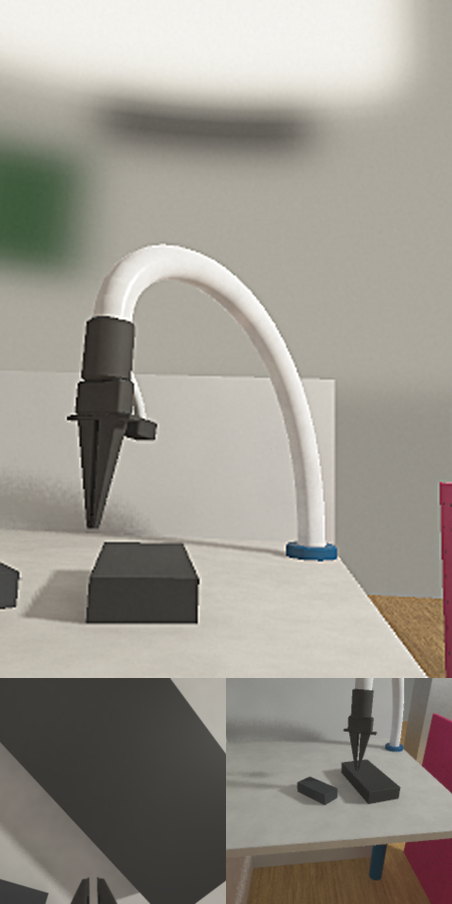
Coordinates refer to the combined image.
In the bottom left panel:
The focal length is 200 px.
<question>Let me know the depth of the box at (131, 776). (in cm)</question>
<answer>14.3 cm</answer>
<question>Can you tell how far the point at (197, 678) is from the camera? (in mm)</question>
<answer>182 mm</answer>
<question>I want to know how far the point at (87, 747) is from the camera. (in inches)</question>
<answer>5.4 in</answer>
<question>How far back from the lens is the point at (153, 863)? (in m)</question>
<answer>0.156 m</answer>
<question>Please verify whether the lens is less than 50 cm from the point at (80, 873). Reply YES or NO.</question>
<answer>YES</answer>
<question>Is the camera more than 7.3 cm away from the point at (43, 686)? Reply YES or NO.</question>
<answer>YES</answer>
